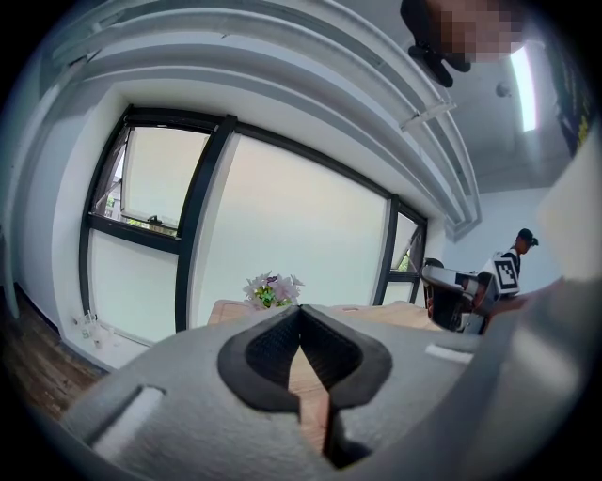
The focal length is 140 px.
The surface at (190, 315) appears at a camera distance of 72 centimetres.
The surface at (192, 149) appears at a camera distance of 72 centimetres.
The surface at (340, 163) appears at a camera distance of 108 centimetres.
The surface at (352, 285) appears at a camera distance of 123 centimetres.
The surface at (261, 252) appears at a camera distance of 93 centimetres.
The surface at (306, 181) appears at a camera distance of 103 centimetres.
